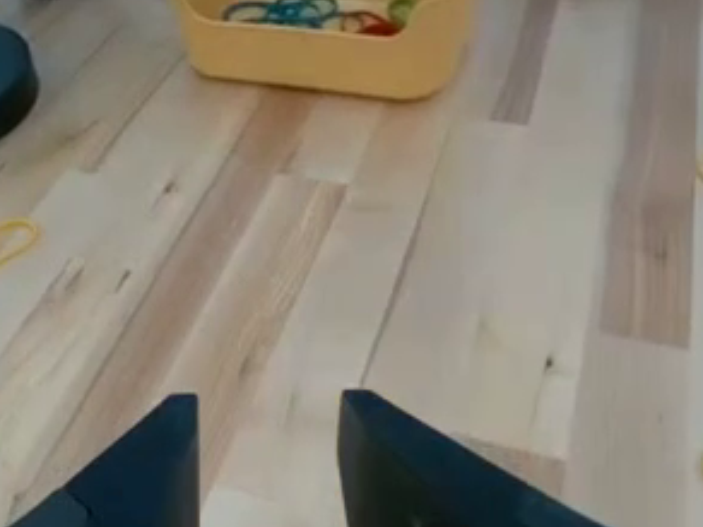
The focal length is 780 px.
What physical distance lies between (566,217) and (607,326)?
0.076 metres

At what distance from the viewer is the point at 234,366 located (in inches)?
14.55

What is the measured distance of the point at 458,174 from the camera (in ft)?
1.545

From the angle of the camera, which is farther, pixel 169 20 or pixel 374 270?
pixel 169 20

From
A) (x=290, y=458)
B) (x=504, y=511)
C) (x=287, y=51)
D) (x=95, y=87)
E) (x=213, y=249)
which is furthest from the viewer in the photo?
(x=95, y=87)

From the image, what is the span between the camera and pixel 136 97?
0.531 m

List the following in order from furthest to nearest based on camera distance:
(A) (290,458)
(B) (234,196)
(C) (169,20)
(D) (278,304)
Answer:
(C) (169,20), (B) (234,196), (D) (278,304), (A) (290,458)

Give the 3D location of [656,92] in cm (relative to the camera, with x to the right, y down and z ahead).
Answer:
(18.3, -10.5, 52.6)

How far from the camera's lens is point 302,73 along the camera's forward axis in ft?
1.700

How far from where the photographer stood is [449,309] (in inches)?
15.67

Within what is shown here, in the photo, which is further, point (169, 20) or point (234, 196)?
point (169, 20)

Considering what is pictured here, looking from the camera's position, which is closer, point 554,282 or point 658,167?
point 554,282

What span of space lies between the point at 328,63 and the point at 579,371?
0.820 feet

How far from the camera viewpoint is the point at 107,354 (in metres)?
0.373

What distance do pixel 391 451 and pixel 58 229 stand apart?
1.293 feet

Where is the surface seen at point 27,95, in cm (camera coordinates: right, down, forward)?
(-22.6, -11.9, 51.8)

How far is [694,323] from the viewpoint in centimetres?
39.3

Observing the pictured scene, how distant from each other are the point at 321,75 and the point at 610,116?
177mm

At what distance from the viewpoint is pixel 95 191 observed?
1.515 feet

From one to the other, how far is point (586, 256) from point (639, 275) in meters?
0.026

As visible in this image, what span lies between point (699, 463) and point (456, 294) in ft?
0.415

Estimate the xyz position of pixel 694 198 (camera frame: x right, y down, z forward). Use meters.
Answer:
(0.178, -0.034, 0.455)

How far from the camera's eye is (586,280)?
0.412m
